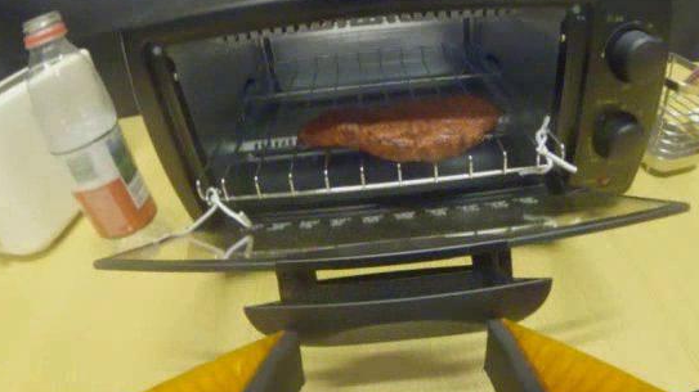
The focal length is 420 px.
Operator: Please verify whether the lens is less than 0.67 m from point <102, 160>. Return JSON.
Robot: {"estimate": true}
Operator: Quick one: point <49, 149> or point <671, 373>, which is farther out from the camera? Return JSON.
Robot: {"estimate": "point <49, 149>"}
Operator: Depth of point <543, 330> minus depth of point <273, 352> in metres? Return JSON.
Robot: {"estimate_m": 0.085}
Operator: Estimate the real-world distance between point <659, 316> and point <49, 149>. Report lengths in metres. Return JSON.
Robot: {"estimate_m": 0.468}
